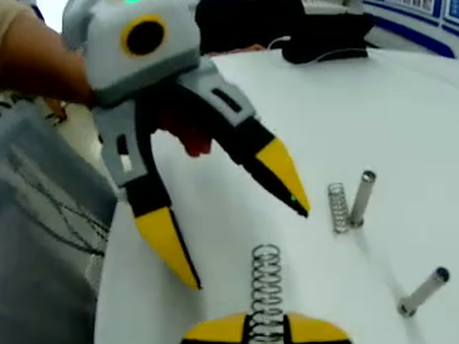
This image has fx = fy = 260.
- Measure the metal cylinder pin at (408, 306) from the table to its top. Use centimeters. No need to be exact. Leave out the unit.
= 6
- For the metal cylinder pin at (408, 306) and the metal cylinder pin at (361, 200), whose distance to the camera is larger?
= metal cylinder pin at (361, 200)
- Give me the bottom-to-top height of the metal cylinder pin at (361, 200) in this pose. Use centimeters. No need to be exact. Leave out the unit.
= 6
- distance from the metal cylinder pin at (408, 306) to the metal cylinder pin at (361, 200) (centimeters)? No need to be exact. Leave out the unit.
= 9
